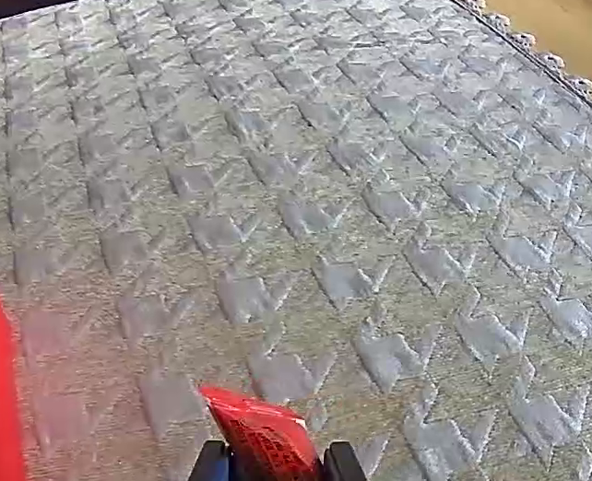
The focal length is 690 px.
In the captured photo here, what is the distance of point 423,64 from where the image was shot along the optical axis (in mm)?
455

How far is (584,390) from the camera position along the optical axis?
0.848ft

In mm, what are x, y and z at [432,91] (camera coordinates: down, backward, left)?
(-95, -427, -86)

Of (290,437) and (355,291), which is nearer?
(290,437)

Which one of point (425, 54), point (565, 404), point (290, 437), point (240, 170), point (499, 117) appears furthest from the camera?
point (425, 54)

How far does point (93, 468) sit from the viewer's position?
0.763ft

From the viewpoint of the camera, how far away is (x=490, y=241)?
12.76 inches

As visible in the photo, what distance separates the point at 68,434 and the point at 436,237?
0.618ft

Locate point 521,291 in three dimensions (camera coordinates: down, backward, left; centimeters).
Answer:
(2.2, -29.9, -10.1)

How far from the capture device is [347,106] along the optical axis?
1.351ft

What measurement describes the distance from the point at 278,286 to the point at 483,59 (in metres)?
0.260

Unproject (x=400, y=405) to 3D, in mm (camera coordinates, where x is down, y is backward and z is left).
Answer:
(62, -255, -40)

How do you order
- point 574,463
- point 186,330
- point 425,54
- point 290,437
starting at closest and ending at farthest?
point 290,437
point 574,463
point 186,330
point 425,54

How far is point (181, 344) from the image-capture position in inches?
10.88

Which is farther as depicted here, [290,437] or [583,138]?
[583,138]

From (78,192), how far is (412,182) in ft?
0.572

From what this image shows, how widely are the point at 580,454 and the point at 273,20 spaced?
381 mm

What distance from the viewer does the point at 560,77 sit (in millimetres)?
447

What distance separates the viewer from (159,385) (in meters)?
0.261

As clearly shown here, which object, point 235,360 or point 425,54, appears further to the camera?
point 425,54

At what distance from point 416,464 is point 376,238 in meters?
0.121

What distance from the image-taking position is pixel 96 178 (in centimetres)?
36.0

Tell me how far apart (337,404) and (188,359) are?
0.063 metres
